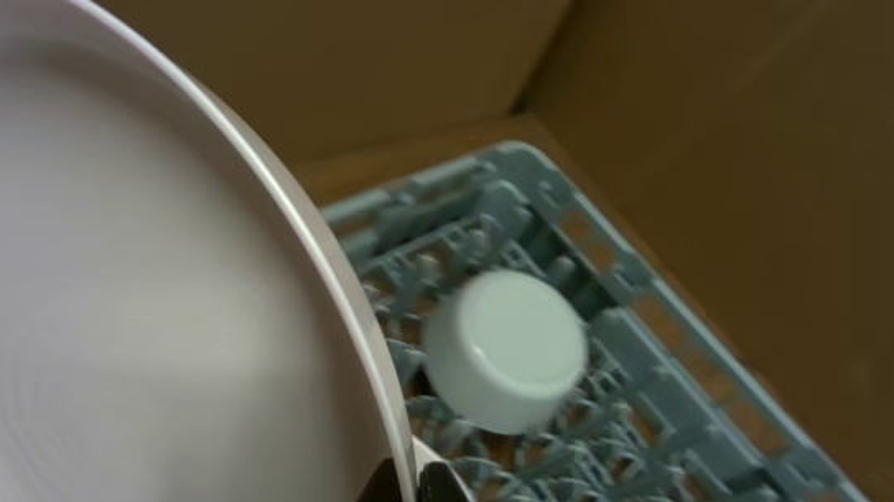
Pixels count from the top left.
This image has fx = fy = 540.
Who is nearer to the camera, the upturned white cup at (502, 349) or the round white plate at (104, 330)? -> It's the round white plate.
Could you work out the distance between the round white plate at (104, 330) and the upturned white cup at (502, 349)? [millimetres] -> The distance is about 259 mm.
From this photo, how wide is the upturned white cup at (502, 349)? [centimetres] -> That'd be about 11.4 cm.
